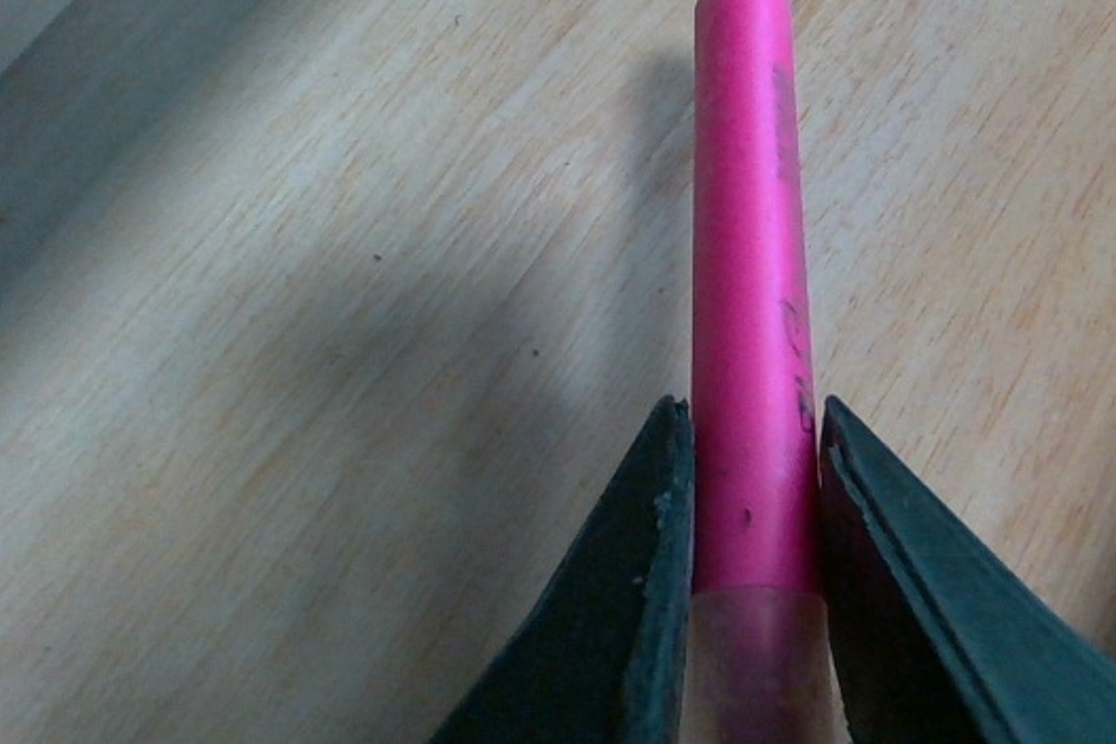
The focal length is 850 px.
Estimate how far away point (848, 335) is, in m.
0.16
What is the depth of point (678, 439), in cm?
9.2
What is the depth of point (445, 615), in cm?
14.2
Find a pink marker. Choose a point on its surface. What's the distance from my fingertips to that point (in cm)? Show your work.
Where the fingertips would meet: pixel (742, 421), depth ≈ 10.2 cm
Pink marker: pixel (759, 649), depth ≈ 8.4 cm
Ahead = object depth - fingertip depth = 8.4 - 10.2 = -1.8 cm
Right of the fingertips ≈ 0.0 cm
Down from the fingertips ≈ 2.0 cm
Straight-line distance = √(ahead² + right² + down²) = √((-1.8)² + 0.0² + 2.0²) = 2.7 cm
